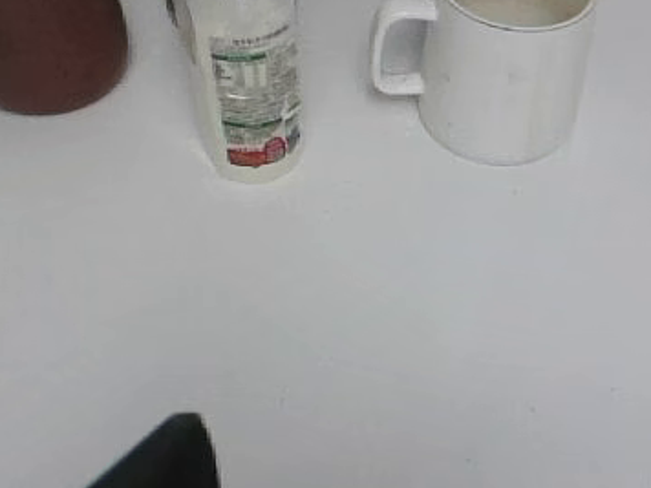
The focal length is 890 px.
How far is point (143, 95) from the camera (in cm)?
48.8
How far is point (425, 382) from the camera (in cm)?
39.6
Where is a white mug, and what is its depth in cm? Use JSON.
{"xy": [496, 88], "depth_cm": 44.8}
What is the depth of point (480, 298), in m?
0.43
